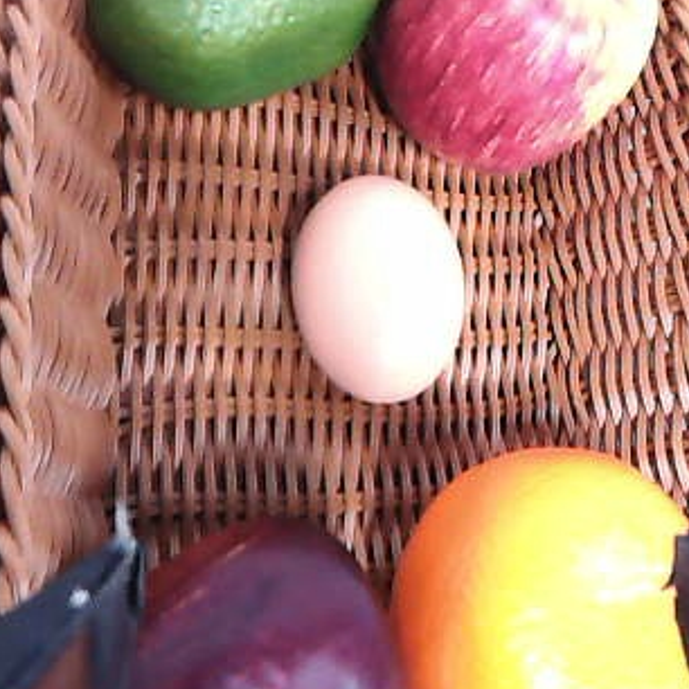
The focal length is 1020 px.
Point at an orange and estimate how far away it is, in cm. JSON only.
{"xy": [541, 620], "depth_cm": 22.0}
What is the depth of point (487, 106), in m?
0.268
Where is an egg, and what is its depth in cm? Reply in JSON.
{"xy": [379, 289], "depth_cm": 25.0}
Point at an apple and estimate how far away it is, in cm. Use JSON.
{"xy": [519, 19], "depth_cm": 25.3}
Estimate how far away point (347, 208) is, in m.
0.260
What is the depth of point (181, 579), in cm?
20.0
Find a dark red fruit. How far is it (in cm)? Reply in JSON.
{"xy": [260, 687], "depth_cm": 18.9}
